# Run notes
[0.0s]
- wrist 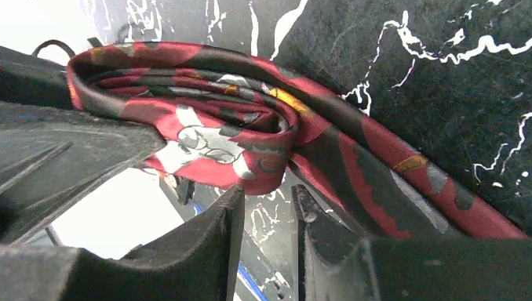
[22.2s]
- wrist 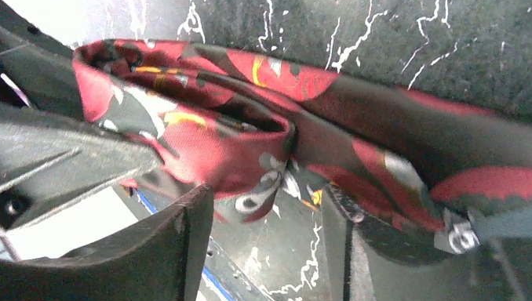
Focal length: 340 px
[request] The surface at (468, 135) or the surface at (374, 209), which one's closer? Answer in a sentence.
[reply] The surface at (374, 209) and the surface at (468, 135) differ in depth, and the closer of them is the surface at (468, 135).
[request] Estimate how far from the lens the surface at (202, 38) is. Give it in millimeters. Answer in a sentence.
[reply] From where the picture was taken, the surface at (202, 38) is about 179 millimetres away.
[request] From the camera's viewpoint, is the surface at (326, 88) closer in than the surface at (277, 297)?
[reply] yes
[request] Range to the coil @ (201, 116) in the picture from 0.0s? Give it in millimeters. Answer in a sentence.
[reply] The estimated depth of the coil @ (201, 116) in the picture from 0.0s from the camera is 132 millimetres.
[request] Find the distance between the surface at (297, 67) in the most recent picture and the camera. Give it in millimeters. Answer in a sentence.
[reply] The surface at (297, 67) in the most recent picture sits 139 millimetres from the camera.
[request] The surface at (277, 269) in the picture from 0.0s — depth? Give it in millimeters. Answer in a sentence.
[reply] In camera coordinates, the surface at (277, 269) in the picture from 0.0s has a depth of 262 millimetres.
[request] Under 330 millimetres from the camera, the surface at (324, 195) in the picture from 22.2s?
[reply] yes
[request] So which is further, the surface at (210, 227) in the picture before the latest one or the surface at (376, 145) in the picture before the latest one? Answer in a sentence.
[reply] Between the surface at (210, 227) in the picture before the latest one and the surface at (376, 145) in the picture before the latest one, the object deeper in the scene is the surface at (376, 145) in the picture before the latest one.
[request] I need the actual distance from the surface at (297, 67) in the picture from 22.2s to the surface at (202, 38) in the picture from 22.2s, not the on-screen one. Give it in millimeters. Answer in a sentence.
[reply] From the surface at (297, 67) in the picture from 22.2s to the surface at (202, 38) in the picture from 22.2s it is 65 millimetres.
